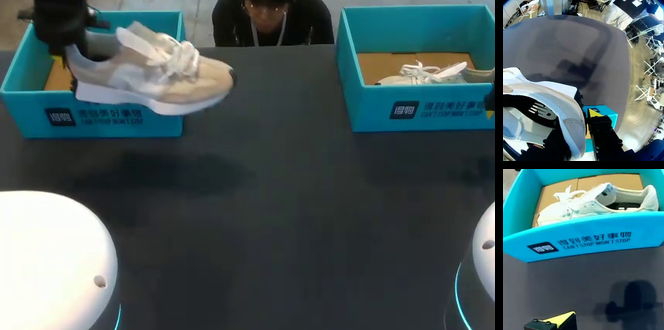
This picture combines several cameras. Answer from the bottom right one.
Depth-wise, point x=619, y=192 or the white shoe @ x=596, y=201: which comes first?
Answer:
the white shoe @ x=596, y=201
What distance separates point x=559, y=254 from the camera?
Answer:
31.2 cm
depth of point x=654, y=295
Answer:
24.8 cm
